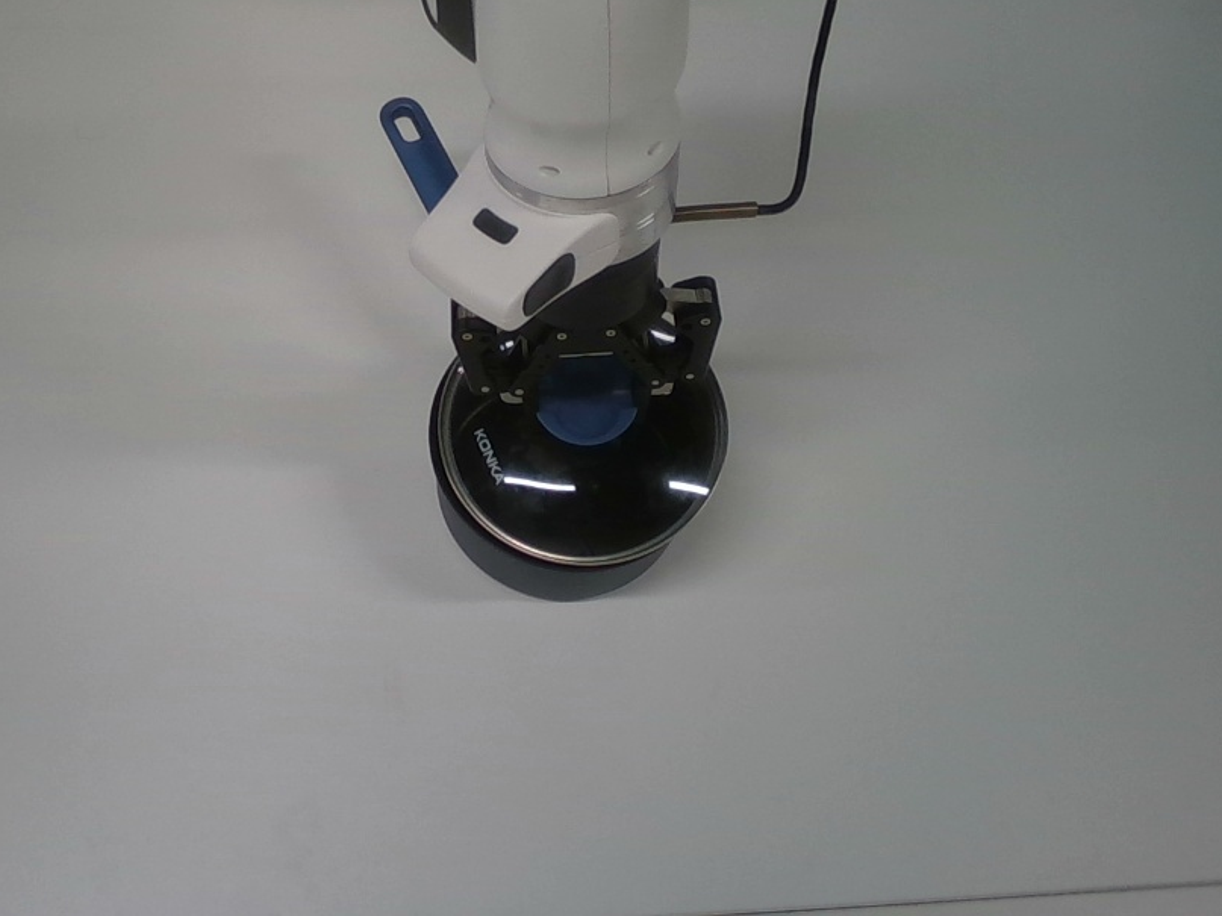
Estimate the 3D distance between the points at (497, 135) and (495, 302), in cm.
7.1
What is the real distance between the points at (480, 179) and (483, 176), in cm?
0.2
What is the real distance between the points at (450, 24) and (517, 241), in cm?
9.7
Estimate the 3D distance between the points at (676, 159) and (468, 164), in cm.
9.2
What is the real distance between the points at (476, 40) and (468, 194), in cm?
7.6
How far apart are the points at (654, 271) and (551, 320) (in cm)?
5.5
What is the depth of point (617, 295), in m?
0.64
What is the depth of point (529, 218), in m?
0.58
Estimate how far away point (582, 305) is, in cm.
63.8
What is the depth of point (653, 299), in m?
0.68
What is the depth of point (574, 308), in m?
0.64
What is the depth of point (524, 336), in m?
0.70
